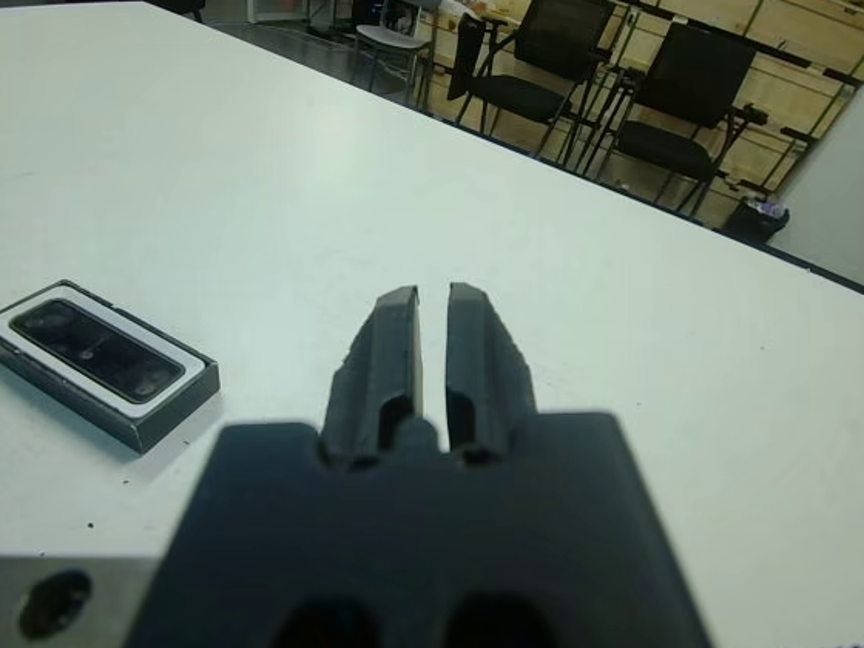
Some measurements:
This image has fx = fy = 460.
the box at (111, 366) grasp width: 0.052 meters
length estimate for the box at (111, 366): 0.107 meters
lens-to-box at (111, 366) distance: 0.217 meters
